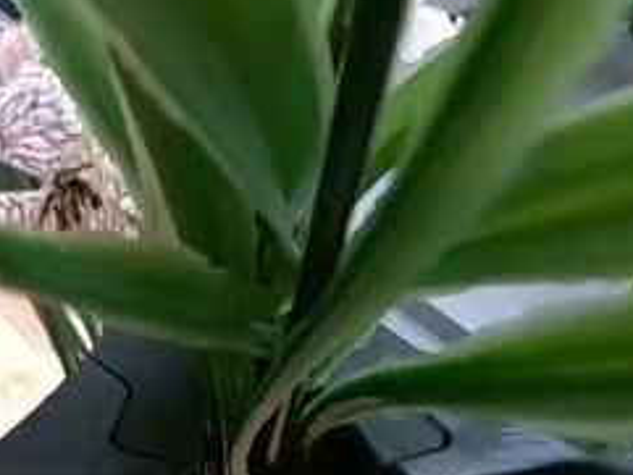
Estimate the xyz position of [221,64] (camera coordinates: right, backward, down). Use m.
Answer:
(-0.008, -0.070, -0.014)

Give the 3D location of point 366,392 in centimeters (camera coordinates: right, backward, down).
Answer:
(0.4, -7.2, 1.2)

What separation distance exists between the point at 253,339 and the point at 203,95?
25 mm

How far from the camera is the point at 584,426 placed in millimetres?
75

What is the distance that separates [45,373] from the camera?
15.69 inches

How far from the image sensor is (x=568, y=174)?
7.5 centimetres

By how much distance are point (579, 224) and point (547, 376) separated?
0.042 feet

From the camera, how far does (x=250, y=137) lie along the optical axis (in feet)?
0.241

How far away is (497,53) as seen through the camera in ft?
0.218

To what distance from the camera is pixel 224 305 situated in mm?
82

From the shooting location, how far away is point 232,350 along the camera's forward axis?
8.2 cm

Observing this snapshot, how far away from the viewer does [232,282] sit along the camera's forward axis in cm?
8.2

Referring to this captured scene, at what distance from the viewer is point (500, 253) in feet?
0.250

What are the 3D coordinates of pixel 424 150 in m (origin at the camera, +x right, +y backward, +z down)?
(0.008, -0.071, -0.007)
